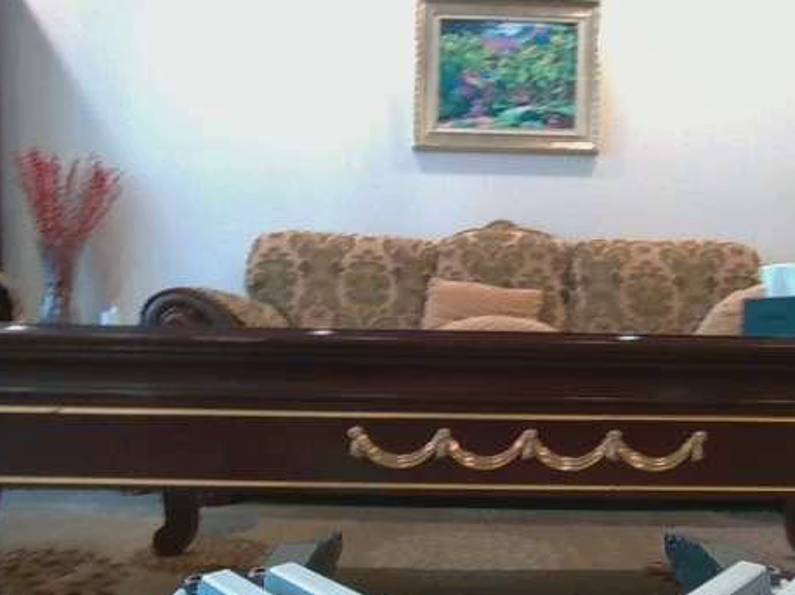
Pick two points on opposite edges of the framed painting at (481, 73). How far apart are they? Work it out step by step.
True size ≈ 78.5 cm
Edge pixels: (418, 72), (598, 76)
Size in the image = √((598 − 418)² + (76 − 72)²) = 180 px
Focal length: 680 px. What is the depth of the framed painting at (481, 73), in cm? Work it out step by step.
Distance from the camera = focal length × true size / size in the image = 680 × 78.5 / 180 = 296.6 cm
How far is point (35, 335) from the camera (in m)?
0.813
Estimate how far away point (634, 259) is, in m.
2.700
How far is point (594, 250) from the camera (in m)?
2.733
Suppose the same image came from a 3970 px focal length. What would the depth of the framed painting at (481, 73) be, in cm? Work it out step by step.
Distance from the camera = focal length × true size / size in the image = 3970 × 78.5 / 180 = 1731.4 cm
